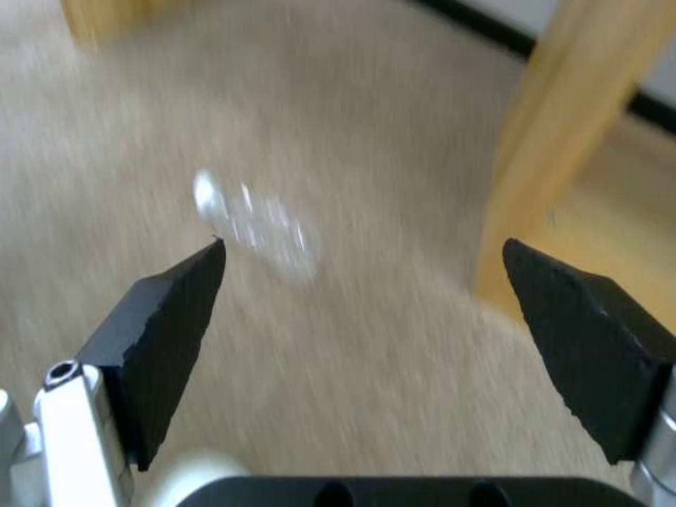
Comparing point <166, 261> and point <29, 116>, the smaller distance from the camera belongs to point <166, 261>.
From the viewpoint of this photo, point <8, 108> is 0.438 m away.
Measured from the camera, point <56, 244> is 0.362 m away.
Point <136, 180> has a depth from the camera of 0.419 m.
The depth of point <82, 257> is 0.360 m.
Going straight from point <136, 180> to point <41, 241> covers 0.108 m.
